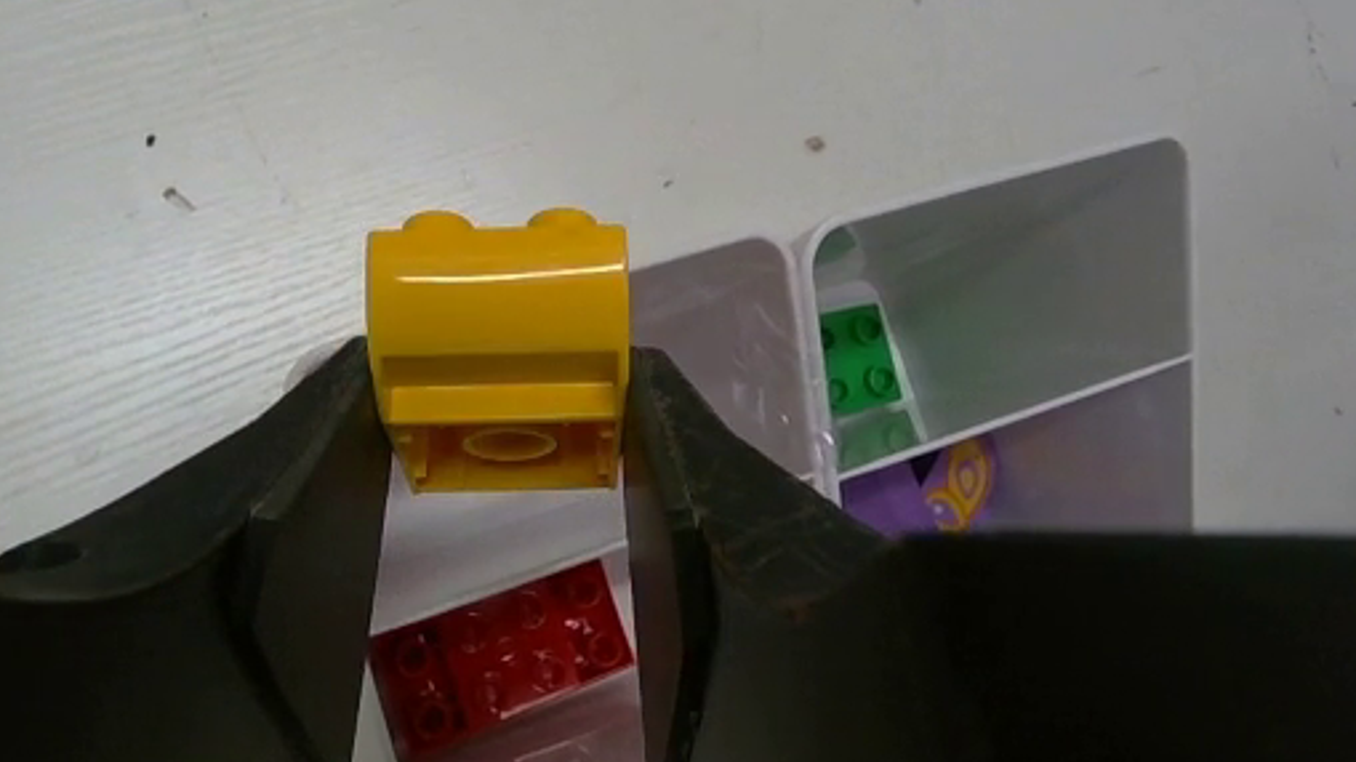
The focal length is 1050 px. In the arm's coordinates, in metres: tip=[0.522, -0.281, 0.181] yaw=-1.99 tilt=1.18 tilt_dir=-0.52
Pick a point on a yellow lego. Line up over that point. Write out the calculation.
Yellow lego: at (496, 323)
Where the gripper would land: (507, 370)
Offset right in the image ≈ -0.006 m
Offset up in the image ≈ 0.002 m
Image right, in the arm's axes = (cos(yaw), sin(yaw)) = (cos(-1.99), sin(-1.99)) = (-0.407, -0.913)
Image up, in the arm's axes = (-sin(yaw), cos(yaw)) = (0.913, -0.407)
Move = offset right × image right + offset up × image up = -0.006 × (-0.407, -0.913) + 0.002 × (0.913, -0.407) = (0.004, 0.005) m
New position = tip + move = (0.522, -0.281) + (0.004, 0.005) = (0.526, -0.276) m
Distance to move = √(0.004² + 0.005²) = 0.006 m
Lined up before the move (within 0.02 m)? 0.006 < 0.02, so yes
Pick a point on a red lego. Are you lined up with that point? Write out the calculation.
Red lego: at (486, 662)
Where the gripper would land: (507, 370)
Offset right in the image ≈ 0.023 m
Offset up in the image ≈ -0.051 m
Image right, in the arm's axes = (cos(yaw), sin(yaw)) = (cos(-1.99), sin(-1.99)) = (-0.407, -0.913)
Image up, in the arm's axes = (-sin(yaw), cos(yaw)) = (0.913, -0.407)
Move = offset right × image right + offset up × image up = 0.023 × (-0.407, -0.913) + (-0.051) × (0.913, -0.407) = (-0.056, 0.000) m
New position = tip + move = (0.522, -0.281) + (-0.056, 0.000) = (0.466, -0.281) m
Distance to move = √((-0.056)² + 0.000²) = 0.056 m
Lined up (within 0.02 m)? 0.056 ≥ 0.02, so no
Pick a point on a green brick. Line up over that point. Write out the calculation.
Green brick: at (864, 382)
Where the gripper would land: (507, 370)
Offset right in the image ≈ 0.140 m
Offset up in the image ≈ 0.027 m
Image right, in the arm's axes = (cos(yaw), sin(yaw)) = (cos(-1.99), sin(-1.99)) = (-0.407, -0.913)
Image up, in the arm's axes = (-sin(yaw), cos(yaw)) = (0.913, -0.407)
Move = offset right × image right + offset up × image up = 0.140 × (-0.407, -0.913) + 0.027 × (0.913, -0.407) = (-0.032, -0.139) m
New position = tip + move = (0.522, -0.281) + (-0.032, -0.139) = (0.490, -0.420) m
Distance to move = √((-0.032)² + (-0.139)²) = 0.143 m
Lined up before the move (within 0.02 m)? 0.143 ≥ 0.02, so no
